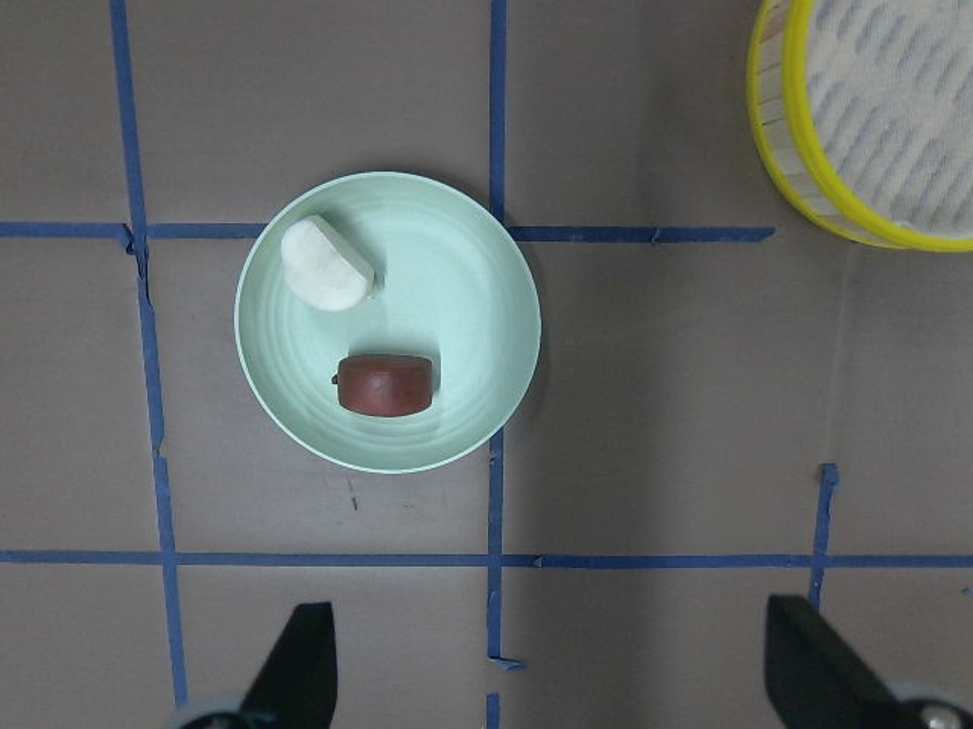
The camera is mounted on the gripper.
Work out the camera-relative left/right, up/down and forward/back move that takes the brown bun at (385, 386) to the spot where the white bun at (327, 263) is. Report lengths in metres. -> 0.036 meters left / 0.079 meters up / 0.006 meters back
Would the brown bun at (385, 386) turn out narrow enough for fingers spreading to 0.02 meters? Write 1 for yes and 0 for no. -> 0
